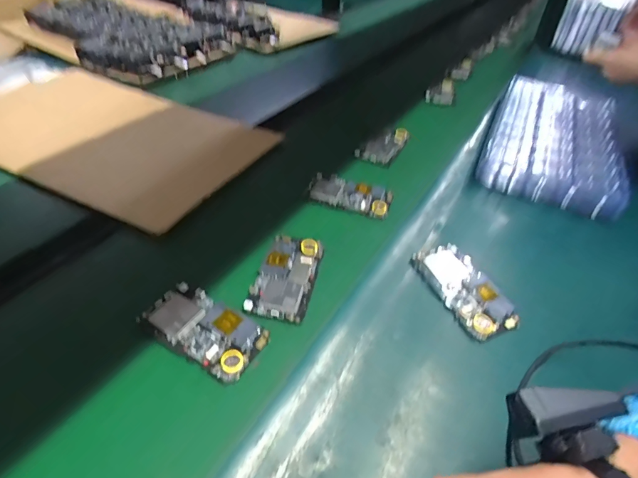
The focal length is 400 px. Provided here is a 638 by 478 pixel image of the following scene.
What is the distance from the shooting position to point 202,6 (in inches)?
48.53

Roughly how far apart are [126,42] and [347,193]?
2.209 ft

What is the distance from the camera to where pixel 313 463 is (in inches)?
12.53

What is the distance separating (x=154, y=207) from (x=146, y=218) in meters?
0.024

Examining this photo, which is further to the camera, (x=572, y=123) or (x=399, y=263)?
(x=572, y=123)

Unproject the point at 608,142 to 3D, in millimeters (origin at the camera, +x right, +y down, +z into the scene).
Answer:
(509, -169, 694)

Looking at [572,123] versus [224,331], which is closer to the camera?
[224,331]

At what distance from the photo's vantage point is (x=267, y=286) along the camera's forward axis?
1.469 feet

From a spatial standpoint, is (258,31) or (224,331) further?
(258,31)

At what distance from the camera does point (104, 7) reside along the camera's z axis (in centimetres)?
109.6

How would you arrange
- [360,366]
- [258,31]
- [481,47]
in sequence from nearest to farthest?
[360,366]
[258,31]
[481,47]

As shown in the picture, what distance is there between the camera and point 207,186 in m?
0.707

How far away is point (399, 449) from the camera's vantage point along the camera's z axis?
13.04 inches

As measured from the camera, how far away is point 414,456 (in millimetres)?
327

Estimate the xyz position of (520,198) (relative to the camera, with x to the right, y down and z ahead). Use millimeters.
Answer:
(301, -60, 591)

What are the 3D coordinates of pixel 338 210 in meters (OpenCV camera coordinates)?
(0.028, -0.041, 0.569)

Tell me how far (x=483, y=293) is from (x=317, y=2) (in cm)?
142.3

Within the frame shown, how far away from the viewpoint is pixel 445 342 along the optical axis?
16.16 inches

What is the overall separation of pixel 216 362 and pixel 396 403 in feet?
0.565

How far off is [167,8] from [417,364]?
1.348 metres

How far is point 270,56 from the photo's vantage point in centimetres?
110.1

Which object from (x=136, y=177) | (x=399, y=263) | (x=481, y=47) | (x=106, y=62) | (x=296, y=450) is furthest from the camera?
(x=481, y=47)

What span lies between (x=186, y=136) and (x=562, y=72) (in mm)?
973
